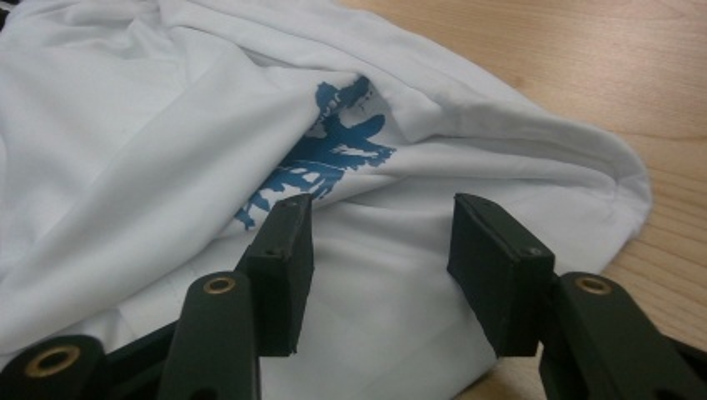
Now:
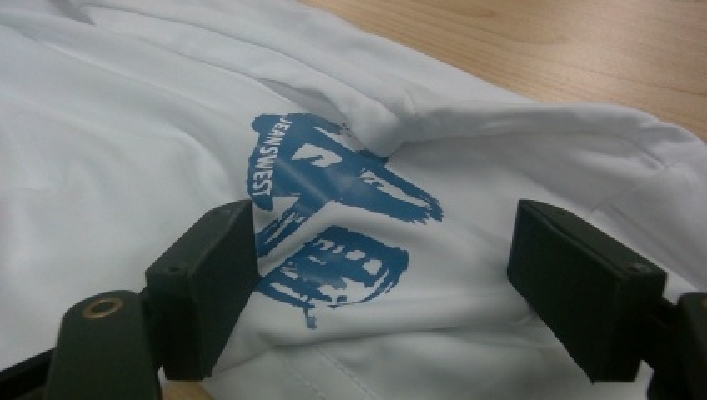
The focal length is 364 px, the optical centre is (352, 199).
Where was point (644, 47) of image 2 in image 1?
[613, 84]
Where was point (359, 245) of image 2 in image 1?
hidden
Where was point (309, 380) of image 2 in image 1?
out of view
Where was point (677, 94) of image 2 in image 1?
[648, 141]
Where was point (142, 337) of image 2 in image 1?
on the gripper
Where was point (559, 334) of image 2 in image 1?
on the gripper
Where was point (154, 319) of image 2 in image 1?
on the gripper
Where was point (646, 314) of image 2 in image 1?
on the gripper
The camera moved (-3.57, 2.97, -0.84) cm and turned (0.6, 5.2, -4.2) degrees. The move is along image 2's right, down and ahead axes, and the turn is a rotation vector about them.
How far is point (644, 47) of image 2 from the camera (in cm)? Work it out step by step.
In image 1: (613, 84)
Lens distortion: small
Corrected for the turn = (613, 84) rotated by (-0.6, -5.2, 4.2) degrees = (572, 112)
Parallax in x = 572 - 644 = -72 px
Pixels from centre = 572 - 352 = 220 px
Depth = (focal length × move right - pixels from centre × move ahead) / parallax = (364 × (-3.57) - 220 × (-0.84)) / (-72) = (-1299.48 - (-184.8)) / (-72) = -1114.68 / (-72) = 15.5 cm
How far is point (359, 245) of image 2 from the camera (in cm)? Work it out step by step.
In image 1: hidden, so can't triangulate
Estimated depth ≈ 9.8 cm
